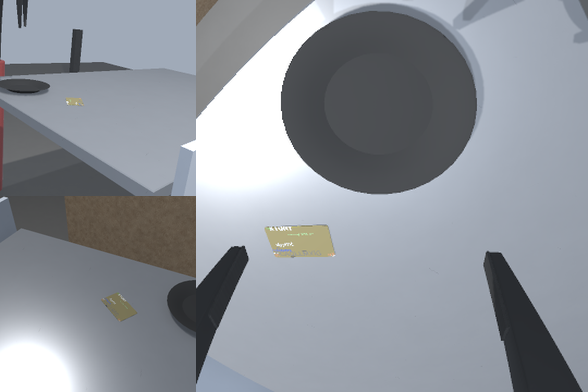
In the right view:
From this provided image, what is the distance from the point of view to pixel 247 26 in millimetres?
902

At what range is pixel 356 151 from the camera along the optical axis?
1.140 feet

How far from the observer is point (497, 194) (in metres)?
0.381

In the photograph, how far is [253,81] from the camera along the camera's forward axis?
0.307 metres

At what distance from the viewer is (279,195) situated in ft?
1.267

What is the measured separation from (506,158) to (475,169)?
1.45 inches

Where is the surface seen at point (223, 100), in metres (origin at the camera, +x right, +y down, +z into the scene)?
(-0.177, -0.100, 0.318)

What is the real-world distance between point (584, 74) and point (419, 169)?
201 mm

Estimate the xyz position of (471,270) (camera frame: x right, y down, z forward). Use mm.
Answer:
(109, 103, 454)

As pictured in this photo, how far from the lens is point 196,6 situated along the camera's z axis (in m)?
0.746

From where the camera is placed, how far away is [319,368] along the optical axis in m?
0.637

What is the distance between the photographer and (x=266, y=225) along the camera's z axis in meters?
0.413

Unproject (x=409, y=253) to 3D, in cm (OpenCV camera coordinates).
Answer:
(2.3, 7.4, 43.5)

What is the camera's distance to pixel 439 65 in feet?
0.946
